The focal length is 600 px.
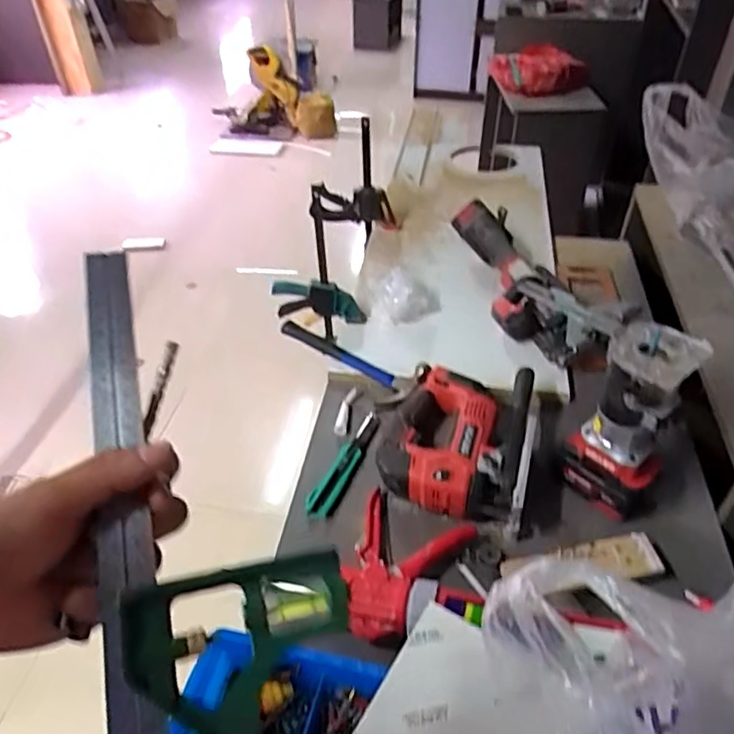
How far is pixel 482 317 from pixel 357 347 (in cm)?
22.9

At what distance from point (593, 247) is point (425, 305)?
20.17 inches

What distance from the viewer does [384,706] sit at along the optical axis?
0.536 meters

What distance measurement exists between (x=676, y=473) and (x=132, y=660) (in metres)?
0.790

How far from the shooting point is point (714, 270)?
0.997 meters

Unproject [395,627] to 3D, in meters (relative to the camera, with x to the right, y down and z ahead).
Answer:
(0.031, 0.284, 0.654)

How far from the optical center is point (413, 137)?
5.595ft

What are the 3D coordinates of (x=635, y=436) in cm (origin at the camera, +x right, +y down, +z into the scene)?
(32.8, 8.5, 73.5)

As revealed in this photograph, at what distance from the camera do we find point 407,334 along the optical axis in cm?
108.9

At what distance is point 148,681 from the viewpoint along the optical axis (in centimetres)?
26.1

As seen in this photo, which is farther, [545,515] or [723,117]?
[723,117]

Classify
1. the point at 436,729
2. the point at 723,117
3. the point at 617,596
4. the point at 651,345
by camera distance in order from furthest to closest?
1. the point at 723,117
2. the point at 651,345
3. the point at 436,729
4. the point at 617,596

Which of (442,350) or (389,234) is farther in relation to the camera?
(389,234)

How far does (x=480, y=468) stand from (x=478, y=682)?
0.288 meters

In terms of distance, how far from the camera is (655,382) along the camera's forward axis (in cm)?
63.1

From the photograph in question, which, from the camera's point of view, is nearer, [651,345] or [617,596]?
[617,596]

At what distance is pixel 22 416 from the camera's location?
222.8 cm

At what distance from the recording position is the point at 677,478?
33.03 inches

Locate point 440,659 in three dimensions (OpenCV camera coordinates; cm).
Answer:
(6.9, 27.6, 56.5)

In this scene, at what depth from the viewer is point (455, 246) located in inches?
48.66

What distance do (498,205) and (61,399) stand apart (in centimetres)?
179.7

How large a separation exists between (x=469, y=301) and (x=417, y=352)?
12.9 cm

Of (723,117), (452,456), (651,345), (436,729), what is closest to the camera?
(436,729)
